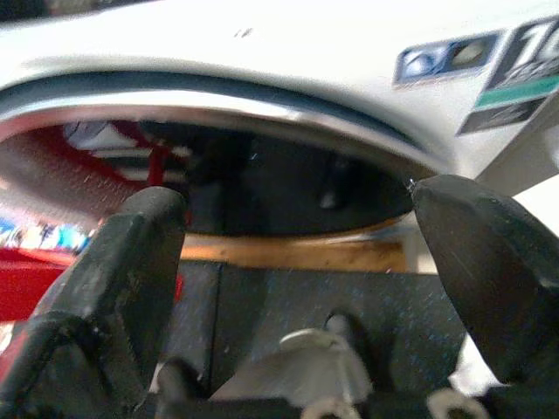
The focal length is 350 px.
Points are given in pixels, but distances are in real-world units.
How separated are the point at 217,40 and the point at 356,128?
0.084 metres

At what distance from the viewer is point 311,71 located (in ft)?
0.530

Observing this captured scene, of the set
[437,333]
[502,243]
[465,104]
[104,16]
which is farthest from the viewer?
[437,333]

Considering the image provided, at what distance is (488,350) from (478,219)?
2.7 centimetres

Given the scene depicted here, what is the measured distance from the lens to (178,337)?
0.641 m

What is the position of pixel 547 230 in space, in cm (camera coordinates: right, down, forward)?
(5.1, 0.5, 6.7)

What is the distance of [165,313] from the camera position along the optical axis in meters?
0.075

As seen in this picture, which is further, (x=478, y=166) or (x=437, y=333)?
(x=437, y=333)

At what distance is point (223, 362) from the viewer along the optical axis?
612mm

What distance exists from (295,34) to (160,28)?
0.054m

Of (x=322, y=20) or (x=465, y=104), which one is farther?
(x=465, y=104)

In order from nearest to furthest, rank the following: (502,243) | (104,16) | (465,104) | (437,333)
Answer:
(502,243) < (104,16) < (465,104) < (437,333)

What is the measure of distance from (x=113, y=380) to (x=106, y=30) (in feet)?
0.439

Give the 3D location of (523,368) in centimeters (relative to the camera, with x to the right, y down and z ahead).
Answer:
(4.4, 3.0, 6.4)

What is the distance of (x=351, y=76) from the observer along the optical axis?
0.543ft

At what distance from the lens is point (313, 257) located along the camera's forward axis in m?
0.653

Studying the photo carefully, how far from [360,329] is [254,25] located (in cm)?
53.3

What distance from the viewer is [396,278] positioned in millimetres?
595

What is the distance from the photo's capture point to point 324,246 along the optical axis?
0.649 metres

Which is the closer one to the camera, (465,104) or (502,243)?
(502,243)

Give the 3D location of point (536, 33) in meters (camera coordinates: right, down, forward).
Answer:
(0.112, -0.075, 0.154)

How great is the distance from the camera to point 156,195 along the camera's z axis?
8.5 cm
